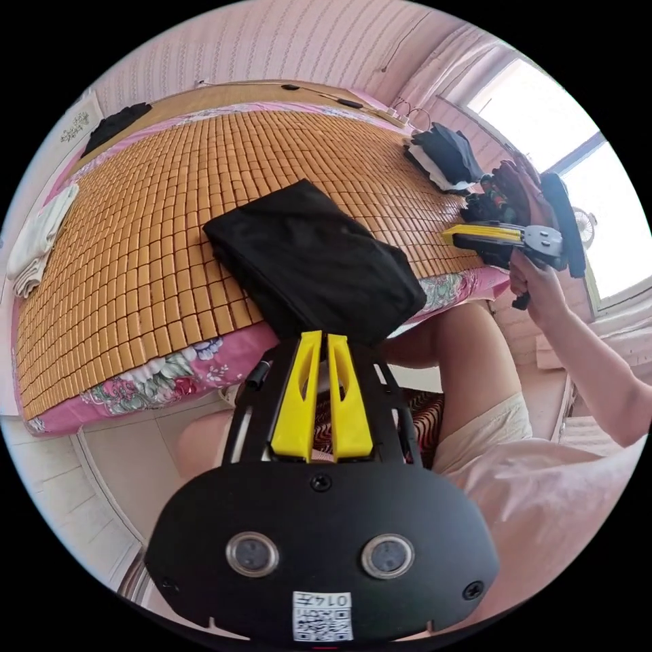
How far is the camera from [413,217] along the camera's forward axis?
48.1 cm

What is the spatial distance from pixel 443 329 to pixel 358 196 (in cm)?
44.8

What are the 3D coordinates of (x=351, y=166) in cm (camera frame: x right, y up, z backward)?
(7.0, 52.9, -46.7)

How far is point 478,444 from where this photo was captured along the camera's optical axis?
25.7 cm

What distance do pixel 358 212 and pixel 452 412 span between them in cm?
51.5

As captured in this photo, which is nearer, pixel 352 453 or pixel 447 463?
pixel 352 453

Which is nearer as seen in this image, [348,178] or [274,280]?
[274,280]

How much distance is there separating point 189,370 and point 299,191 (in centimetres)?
41.4

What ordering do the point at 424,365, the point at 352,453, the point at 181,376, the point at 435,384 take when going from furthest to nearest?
1. the point at 435,384
2. the point at 424,365
3. the point at 181,376
4. the point at 352,453

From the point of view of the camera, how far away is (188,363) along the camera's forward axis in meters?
0.260

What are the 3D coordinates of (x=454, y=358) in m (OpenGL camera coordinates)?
(0.320, -0.067, -0.423)

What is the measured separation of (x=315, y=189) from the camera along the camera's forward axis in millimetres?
362

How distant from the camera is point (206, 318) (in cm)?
27.1

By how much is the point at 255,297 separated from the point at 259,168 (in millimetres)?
390

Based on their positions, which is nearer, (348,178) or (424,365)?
(348,178)

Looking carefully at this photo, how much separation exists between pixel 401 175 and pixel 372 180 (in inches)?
8.06

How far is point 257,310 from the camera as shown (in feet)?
0.976

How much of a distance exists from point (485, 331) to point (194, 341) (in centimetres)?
64.2

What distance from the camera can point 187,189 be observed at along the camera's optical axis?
302 millimetres

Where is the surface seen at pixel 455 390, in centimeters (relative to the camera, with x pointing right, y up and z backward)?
(29.0, -13.4, -37.1)

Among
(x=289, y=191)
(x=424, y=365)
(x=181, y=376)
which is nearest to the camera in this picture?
(x=181, y=376)

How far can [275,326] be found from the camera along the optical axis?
0.976 feet

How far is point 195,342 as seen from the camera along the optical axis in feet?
0.857
